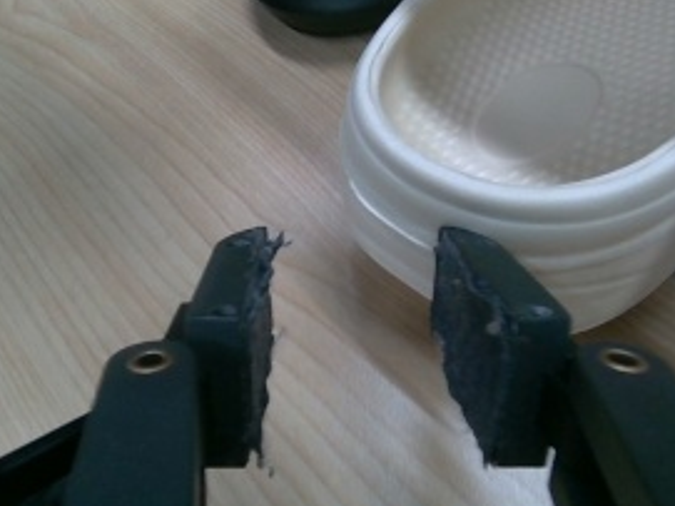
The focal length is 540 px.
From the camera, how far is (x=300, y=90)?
20.9 cm

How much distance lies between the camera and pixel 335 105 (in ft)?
0.66

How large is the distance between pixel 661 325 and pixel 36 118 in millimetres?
241

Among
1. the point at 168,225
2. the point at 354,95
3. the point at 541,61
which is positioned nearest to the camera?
the point at 354,95

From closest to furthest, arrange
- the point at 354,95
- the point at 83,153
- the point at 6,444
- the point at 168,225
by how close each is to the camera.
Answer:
the point at 354,95 → the point at 6,444 → the point at 168,225 → the point at 83,153

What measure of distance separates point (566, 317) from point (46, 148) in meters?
0.21

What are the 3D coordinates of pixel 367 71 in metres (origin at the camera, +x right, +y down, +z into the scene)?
(0.006, -0.036, 0.105)

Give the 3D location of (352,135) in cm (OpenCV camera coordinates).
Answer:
(0.3, -2.3, 10.7)

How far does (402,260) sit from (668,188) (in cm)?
4.9

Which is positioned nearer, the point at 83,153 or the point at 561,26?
the point at 561,26

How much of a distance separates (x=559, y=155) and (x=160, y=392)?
3.54 inches

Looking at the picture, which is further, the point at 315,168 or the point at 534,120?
the point at 315,168

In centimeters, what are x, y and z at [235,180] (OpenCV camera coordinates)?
(-3.6, -2.6, 19.0)

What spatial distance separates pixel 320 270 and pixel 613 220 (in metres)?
0.09

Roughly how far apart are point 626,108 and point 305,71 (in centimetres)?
13.2

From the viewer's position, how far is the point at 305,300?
16.2 centimetres

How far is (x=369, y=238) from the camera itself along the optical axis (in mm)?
119

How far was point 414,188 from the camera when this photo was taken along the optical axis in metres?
0.09

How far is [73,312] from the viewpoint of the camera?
171mm

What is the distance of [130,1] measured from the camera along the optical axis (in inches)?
10.25

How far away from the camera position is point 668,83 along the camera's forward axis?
0.11 metres

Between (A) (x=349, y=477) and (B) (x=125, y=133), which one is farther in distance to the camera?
(B) (x=125, y=133)

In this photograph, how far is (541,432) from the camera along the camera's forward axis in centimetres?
7.8
